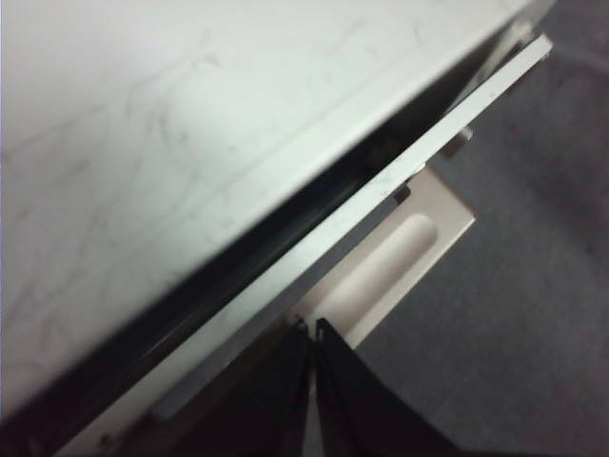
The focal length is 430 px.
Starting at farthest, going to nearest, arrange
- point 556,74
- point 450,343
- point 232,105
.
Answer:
point 556,74 > point 450,343 > point 232,105

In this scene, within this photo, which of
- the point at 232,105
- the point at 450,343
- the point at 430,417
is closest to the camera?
the point at 232,105

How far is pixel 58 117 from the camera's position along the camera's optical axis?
0.373ft

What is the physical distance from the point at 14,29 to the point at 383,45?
0.339ft

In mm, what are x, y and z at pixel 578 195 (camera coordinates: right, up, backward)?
(241, 30, -393)

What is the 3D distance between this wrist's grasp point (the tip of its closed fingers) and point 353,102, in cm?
6.8

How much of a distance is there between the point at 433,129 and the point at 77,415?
119 mm

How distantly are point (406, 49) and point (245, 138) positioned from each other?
0.06 metres

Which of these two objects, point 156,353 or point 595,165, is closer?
point 156,353

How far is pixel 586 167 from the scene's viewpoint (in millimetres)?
406

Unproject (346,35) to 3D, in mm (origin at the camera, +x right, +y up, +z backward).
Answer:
(11, 58, -131)

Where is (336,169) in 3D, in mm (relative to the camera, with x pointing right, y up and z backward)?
(7, 17, -127)

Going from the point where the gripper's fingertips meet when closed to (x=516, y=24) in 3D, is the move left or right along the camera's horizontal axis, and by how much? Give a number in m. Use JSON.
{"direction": "right", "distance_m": 0.068}

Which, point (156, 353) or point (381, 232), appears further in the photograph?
point (381, 232)

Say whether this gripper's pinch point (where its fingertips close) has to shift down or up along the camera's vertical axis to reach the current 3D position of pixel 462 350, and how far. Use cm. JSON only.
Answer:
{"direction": "down", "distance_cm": 6.2}

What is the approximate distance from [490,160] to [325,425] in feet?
1.15

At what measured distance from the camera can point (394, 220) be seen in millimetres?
129

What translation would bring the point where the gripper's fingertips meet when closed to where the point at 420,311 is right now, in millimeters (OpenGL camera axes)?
(82, -34, -210)

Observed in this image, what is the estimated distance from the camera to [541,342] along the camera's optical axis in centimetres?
33.9

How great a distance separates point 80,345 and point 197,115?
0.214 ft

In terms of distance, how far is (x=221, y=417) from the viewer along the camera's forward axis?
0.07 meters

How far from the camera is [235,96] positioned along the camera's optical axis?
0.401ft

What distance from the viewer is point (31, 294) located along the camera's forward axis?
10.3cm

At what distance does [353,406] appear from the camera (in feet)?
0.25

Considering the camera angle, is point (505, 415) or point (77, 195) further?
point (505, 415)

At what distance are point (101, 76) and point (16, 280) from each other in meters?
0.06

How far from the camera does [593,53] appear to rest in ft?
1.52
